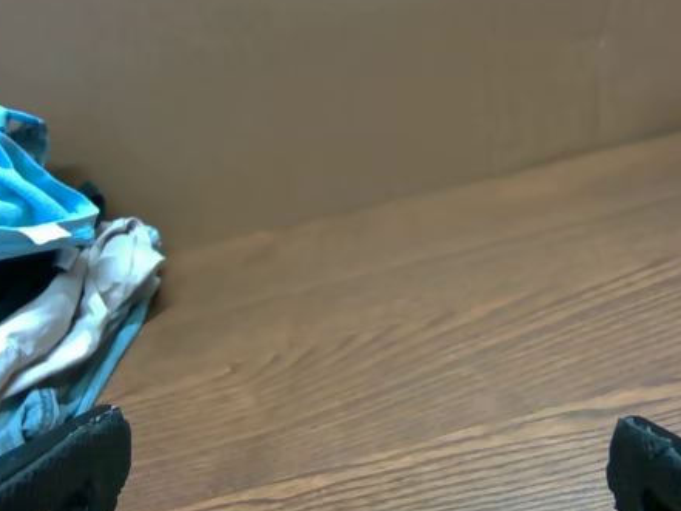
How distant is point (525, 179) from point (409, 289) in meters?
0.249

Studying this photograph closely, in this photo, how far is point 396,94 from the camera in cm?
55.9

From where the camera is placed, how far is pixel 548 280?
409 millimetres

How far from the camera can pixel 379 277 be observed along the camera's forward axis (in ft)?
1.555

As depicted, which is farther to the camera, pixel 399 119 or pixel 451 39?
pixel 399 119

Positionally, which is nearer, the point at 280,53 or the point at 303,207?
the point at 280,53

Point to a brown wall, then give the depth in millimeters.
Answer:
[343,71], 540 millimeters

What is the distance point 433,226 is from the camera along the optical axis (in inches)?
21.20

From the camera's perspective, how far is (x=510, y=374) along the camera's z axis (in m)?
0.329

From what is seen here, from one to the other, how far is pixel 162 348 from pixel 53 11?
329 mm

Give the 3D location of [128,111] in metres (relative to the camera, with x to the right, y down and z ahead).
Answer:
(-0.219, -0.150, 0.536)

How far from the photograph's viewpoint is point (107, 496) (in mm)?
91

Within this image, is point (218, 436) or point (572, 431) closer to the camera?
point (572, 431)

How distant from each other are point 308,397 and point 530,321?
0.174 m

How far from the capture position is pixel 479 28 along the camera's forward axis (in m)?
0.535

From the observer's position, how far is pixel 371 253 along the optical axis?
1.697 feet

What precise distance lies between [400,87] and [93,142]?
33.6cm

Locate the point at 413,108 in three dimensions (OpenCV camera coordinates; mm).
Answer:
(84, -168, 570)
